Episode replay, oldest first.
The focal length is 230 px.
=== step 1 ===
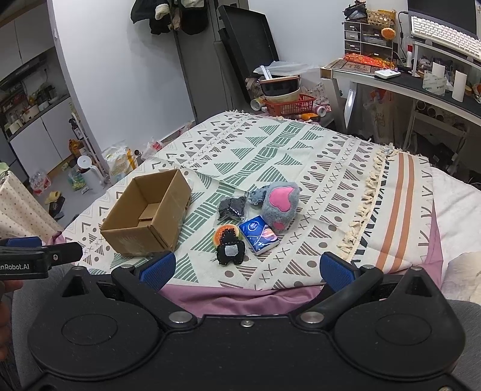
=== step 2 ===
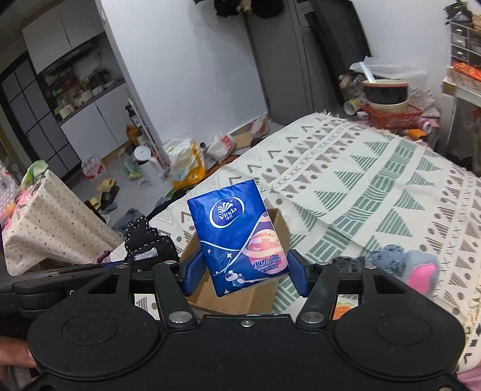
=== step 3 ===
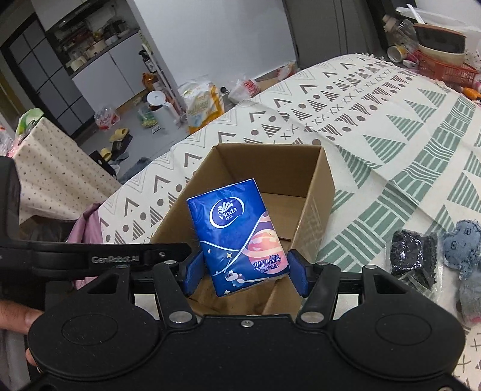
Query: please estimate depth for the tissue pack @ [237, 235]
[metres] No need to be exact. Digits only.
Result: 0.13
